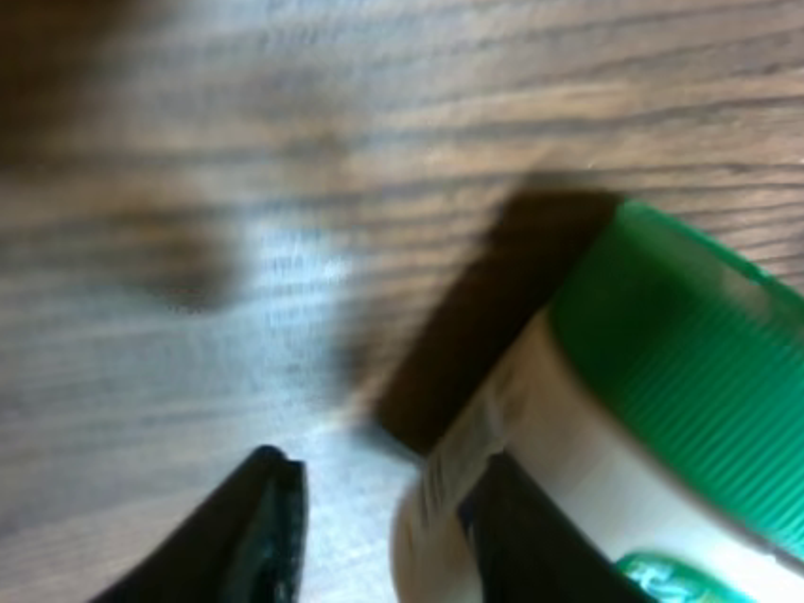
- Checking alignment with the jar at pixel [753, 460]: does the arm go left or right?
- right
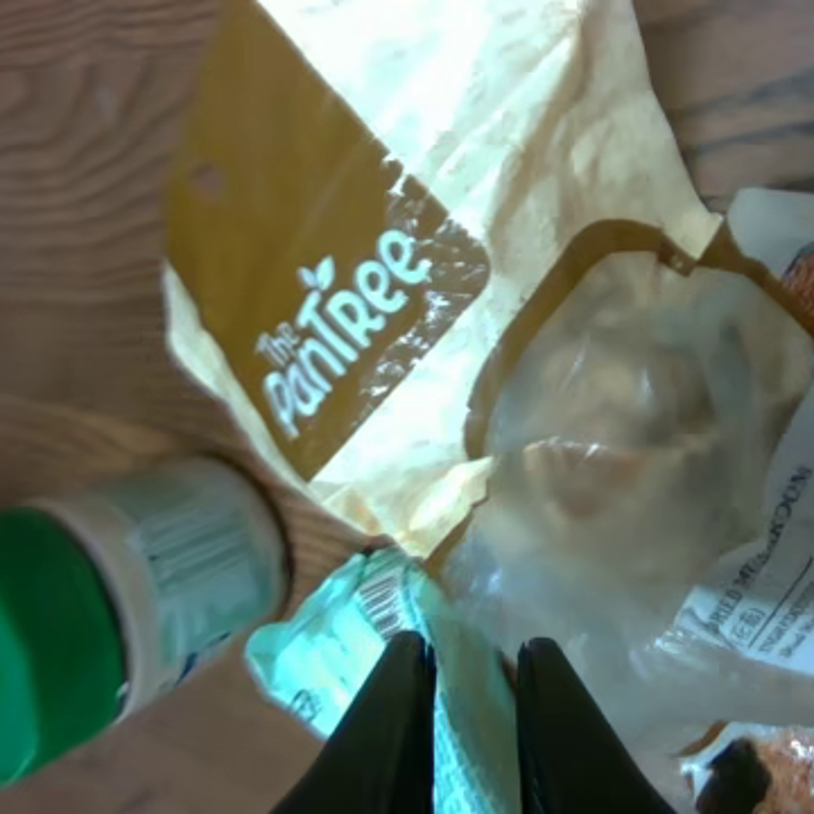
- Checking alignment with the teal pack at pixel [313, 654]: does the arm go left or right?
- left
